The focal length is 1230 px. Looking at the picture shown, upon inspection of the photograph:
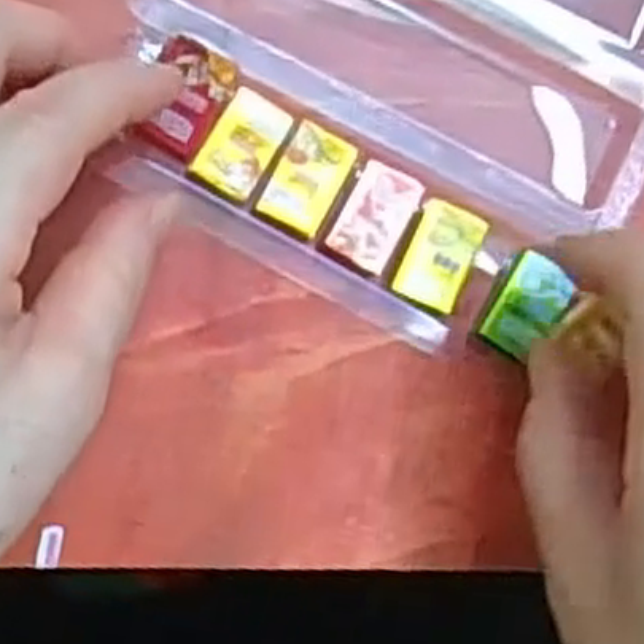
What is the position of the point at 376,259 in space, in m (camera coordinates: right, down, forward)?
(0.013, -0.015, 0.309)

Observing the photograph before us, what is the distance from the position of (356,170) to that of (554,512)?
0.096 m

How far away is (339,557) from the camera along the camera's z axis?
310 mm

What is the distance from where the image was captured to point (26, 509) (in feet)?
0.808

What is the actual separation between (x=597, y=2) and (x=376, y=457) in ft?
0.442

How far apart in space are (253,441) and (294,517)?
0.86 inches

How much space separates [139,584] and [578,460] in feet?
0.864

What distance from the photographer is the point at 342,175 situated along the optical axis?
1.005 ft

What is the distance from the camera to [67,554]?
297mm

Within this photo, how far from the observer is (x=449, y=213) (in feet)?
1.020

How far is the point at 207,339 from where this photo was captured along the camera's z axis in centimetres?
30.6

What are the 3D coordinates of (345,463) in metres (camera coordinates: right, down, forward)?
(0.006, 0.036, 0.313)

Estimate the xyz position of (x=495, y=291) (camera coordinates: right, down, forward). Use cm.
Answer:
(4.4, -0.8, 31.6)

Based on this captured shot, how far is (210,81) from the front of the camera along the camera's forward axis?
0.295m

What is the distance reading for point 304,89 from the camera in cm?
30.9

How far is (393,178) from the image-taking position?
1.014 feet

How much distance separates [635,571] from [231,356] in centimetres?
11.1

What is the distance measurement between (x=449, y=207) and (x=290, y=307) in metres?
0.047

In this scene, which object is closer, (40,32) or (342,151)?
(40,32)

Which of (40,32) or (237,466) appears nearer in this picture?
(40,32)

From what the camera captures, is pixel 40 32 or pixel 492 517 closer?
pixel 40 32
